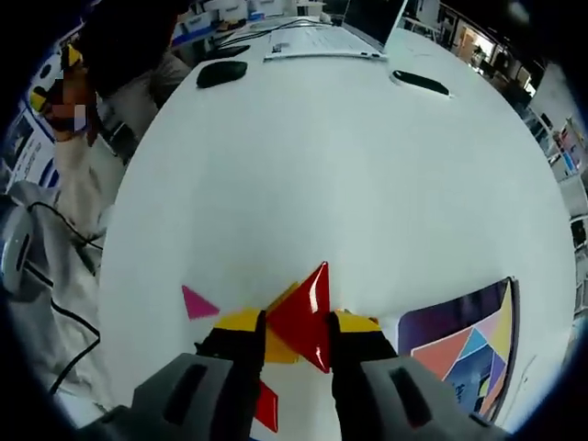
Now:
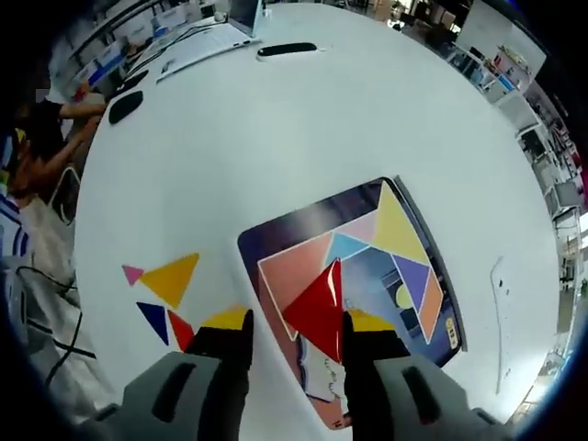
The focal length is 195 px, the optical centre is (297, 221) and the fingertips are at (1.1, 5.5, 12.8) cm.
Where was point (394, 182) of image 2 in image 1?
[513, 283]
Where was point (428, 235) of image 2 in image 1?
[515, 336]
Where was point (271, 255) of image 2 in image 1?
[423, 345]
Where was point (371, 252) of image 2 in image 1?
[485, 349]
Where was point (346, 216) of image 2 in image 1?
[483, 312]
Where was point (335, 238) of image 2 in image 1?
[472, 333]
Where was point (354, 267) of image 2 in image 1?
[471, 362]
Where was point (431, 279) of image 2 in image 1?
[502, 374]
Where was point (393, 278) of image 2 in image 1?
[486, 372]
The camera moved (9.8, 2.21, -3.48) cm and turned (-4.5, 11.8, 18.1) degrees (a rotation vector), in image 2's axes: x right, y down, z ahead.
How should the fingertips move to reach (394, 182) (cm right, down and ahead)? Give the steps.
In image 1: (513, 283)
Lens distortion: too large to triangulate
Depth by eye ≈ 16.3 cm
Right of the camera ≈ 9.1 cm
Down from the camera ≈ -3.7 cm
From the fingertips = (right, down, depth) - fingertips = (9.1, -3.7, 16.3) - (1.1, 5.5, 12.8) = (8.0, -9.2, 3.5) cm
Is that point where the fingertips would close? no
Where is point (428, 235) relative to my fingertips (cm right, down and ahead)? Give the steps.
In image 1: (515, 336)
Lens distortion: too large to triangulate
Depth by eye ≈ 14.6 cm
Right of the camera ≈ 11.8 cm
Down from the camera ≈ 1.2 cm
From the fingertips = (right, down, depth) - fingertips = (11.8, 1.2, 14.6) - (1.1, 5.5, 12.8) = (10.7, -4.3, 1.8) cm
Is that point where the fingertips would close? no
